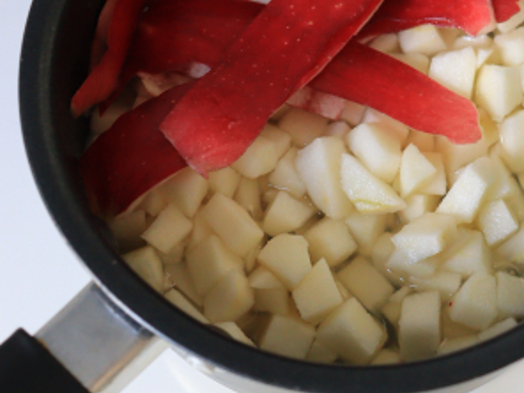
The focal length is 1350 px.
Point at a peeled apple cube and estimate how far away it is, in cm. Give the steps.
Location: (324, 176)
Opposite edges: (315, 140), (335, 218)
Size in the image = sqrt((335 - 315)**2 + (218 - 140)**2) = 81 px
Real size ~ 2.0 cm
Distance from the camera = focal length * real size / size in the image = 1350 * 2.0 / 81 = 33.3 cm
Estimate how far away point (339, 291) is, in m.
0.334
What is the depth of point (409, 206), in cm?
34.3
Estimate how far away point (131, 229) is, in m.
0.334
